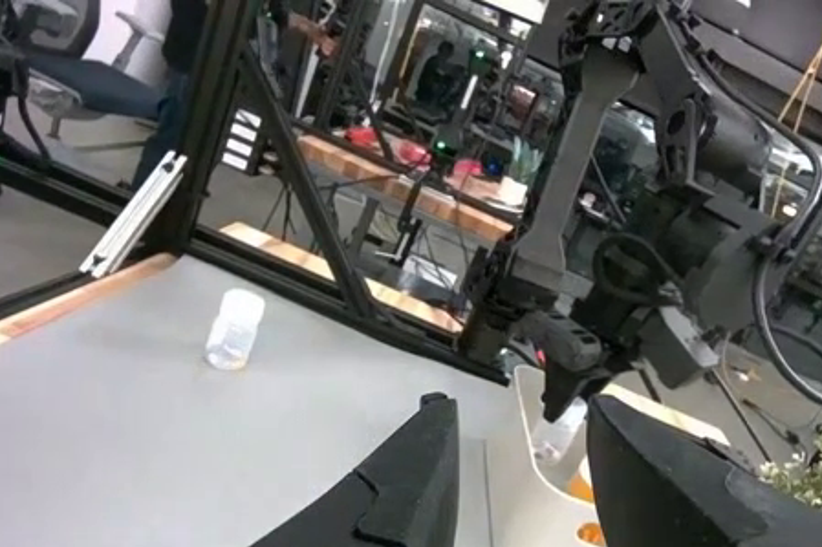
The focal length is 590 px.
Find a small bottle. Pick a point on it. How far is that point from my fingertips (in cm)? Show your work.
Where the fingertips would meet: at (537, 423), depth: about 10.9 cm
Small bottle: at (240, 310), depth: about 47.7 cm
Forward = object depth - fingertip depth = 47.7 - 10.9 = 36.8 cm
Right of the fingertips: about -20.3 cm
Down from the fingertips: about -2.9 cm
Distance = sqrt(forward^2 + right^2 + down^2) = sqrt(36.8^2 + (-20.3)^2 + (-2.9)^2) = 42.1 cm
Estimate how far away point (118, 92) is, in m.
2.595
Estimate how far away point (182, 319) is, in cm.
52.9
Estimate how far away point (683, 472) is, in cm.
7.3
